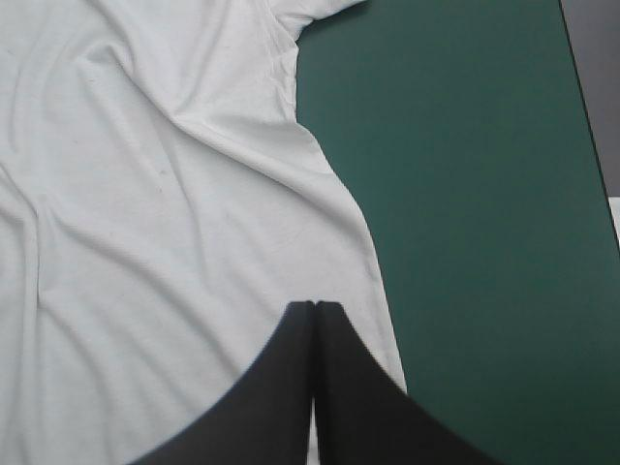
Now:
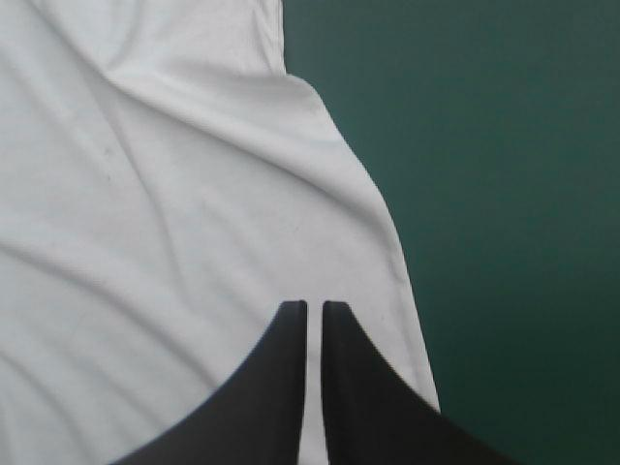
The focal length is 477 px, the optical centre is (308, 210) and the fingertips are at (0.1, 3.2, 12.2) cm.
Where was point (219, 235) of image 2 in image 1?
[237, 237]
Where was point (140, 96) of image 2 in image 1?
[193, 133]
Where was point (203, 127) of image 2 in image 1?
[235, 156]
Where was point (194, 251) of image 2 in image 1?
[217, 247]
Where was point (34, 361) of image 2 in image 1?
[78, 325]
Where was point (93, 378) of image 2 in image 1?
[124, 342]
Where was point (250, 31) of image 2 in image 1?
[273, 98]
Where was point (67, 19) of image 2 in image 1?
[150, 83]
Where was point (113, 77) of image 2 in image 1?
[177, 120]
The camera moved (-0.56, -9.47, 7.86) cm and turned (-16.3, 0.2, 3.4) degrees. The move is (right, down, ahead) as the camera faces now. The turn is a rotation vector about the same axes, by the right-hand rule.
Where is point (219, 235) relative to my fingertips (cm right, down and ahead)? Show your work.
Match in image 1: (237, 237)
Lens distortion: small
With the camera's turn undone = (237, 237) rotated by (16.3, -0.2, -3.4) degrees = (231, 104)
Shift in y = 104 − 235 = -131 px
Pixels from centre = 104 − 210 = -106 px
Depth = (focal length × move down − pixels from centre × move ahead) ÷ shift = (477 × (-9.47) − (-106) × 7.86) ÷ (-131) = (-4517.19 − (-833.16)) ÷ (-131) = -3684.03 ÷ (-131) = 28.1 cm
Right of the camera = (x − centre x) × depth ÷ focal length = (219 − 308) × 28.1 ÷ 477 = -5.2 cm
Down from the camera = (y − centre y) × depth ÷ focal length = (235 − 210) × 28.1 ÷ 477 = 1.5 cm
From the fingertips = (right, down, depth) − fingertips = (-5.2, 1.5, 28.1) − (0.1, 3.2, 12.2) = (-5.3, -1.7, 15.9) cm
Between the fingers? no
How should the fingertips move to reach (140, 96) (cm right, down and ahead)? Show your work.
Match in image 1: (193, 133)
Lens distortion: small
With the camera's turn undone = (193, 133) rotated by (16.3, -0.2, -3.4) degrees = (172, -9)
Shift in y = -9 − 96 = -105 px
Pixels from centre = -9 − 210 = -219 px
Depth = (focal length × move down − pixels from centre × move ahead) ÷ shift = (477 × (-9.47) − (-219) × 7.86) ÷ (-105) = (-4517.19 − (-1721.34)) ÷ (-105) = -2795.85 ÷ (-105) = 26.6 cm
Right of the camera = (x − centre x) × depth ÷ focal length = (140 − 308) × 26.6 ÷ 477 = -9.4 cm
Down from the camera = (y − centre y) × depth ÷ focal length = (96 − 210) × 26.6 ÷ 477 = -6.4 cm
From the fingertips = (right, down, depth) − fingertips = (-9.4, -6.4, 26.6) − (0.1, 3.2, 12.2) = (-9.5, -9.6, 14.4) cm
Between the fingers? no
